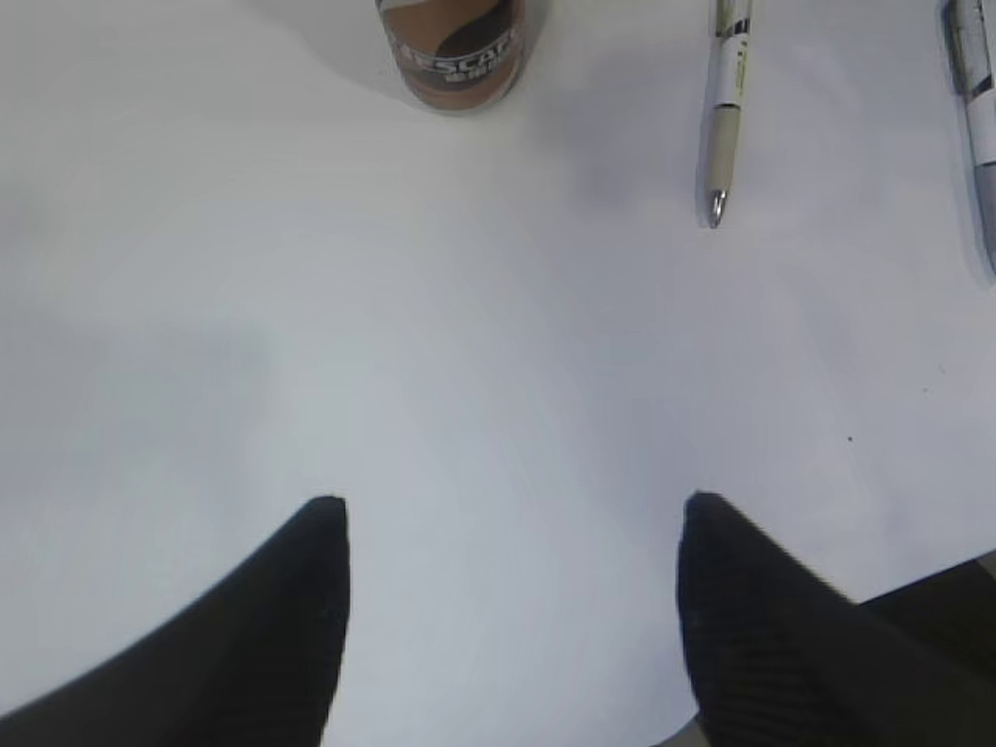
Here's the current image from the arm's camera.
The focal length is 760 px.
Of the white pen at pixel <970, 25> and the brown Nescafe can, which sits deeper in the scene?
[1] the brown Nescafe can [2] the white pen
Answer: 2
